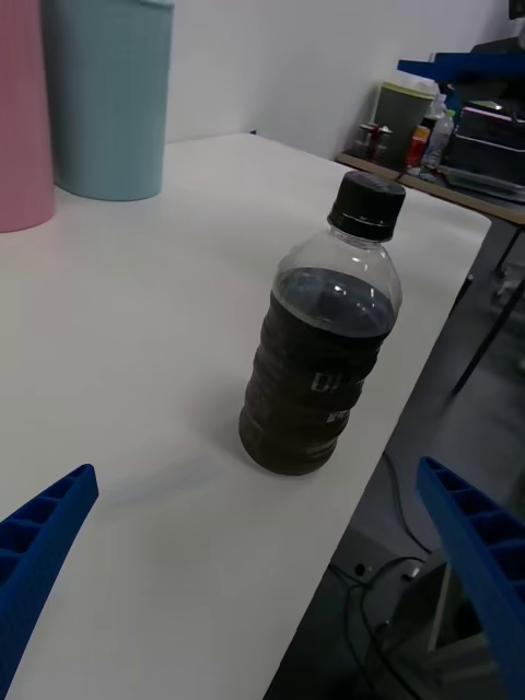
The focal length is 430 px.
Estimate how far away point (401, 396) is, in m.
0.37
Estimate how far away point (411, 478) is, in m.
1.37
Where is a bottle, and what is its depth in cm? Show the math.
Position in the image: (322, 350)
Edge pixels: (269, 310), (384, 339)
Span in pixels = sqrt((384 - 269)^2 + (339 - 310)^2) = 119 px
Real span: about 6.1 cm
Depth = focal length * real span / span in pixels = 430 * 6.1 / 119 = 22.0 cm
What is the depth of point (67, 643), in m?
0.19
